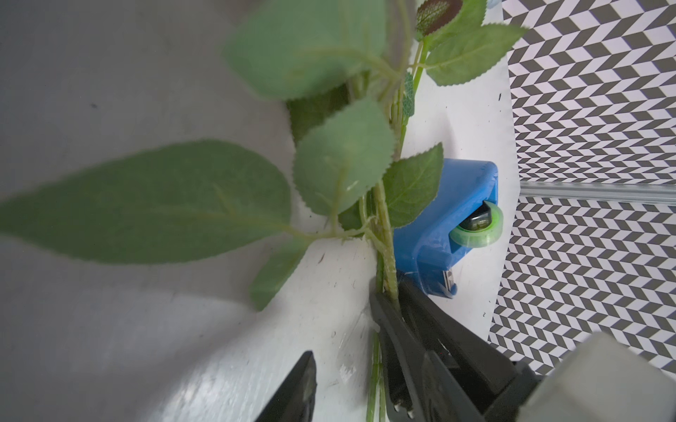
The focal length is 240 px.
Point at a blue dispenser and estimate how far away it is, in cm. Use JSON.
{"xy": [426, 249], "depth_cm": 15.9}
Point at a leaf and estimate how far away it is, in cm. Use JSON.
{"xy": [470, 51], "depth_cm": 14.1}
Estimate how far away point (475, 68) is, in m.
0.143
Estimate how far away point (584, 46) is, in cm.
32.1
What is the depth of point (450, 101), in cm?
23.2
